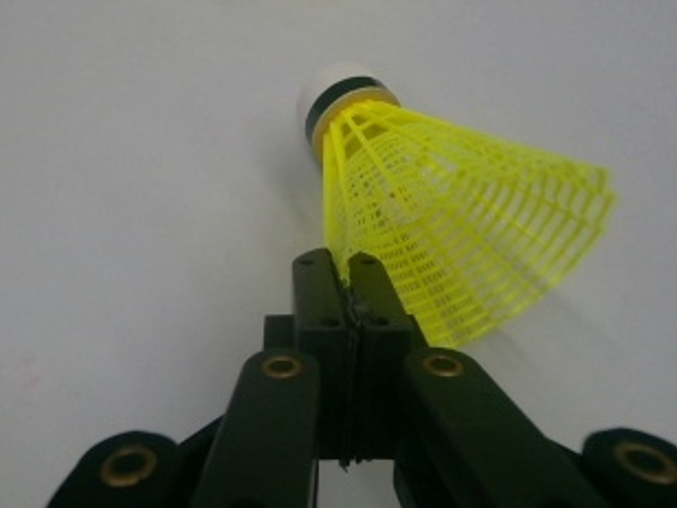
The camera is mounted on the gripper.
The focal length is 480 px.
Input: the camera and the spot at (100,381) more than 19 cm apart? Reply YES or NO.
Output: NO.
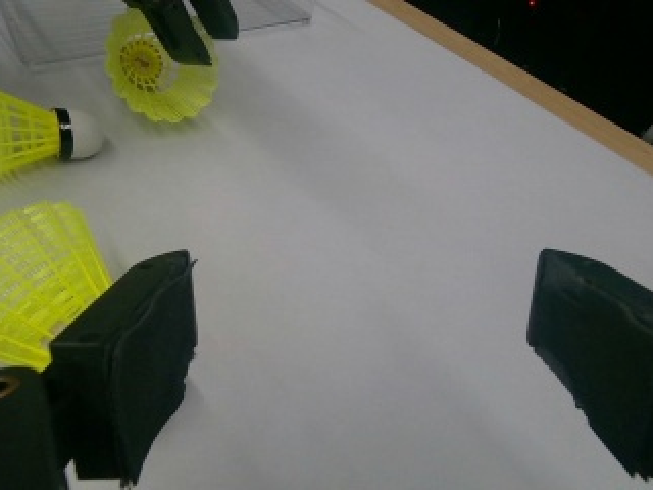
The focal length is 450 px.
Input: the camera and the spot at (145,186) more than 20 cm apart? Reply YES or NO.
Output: YES.
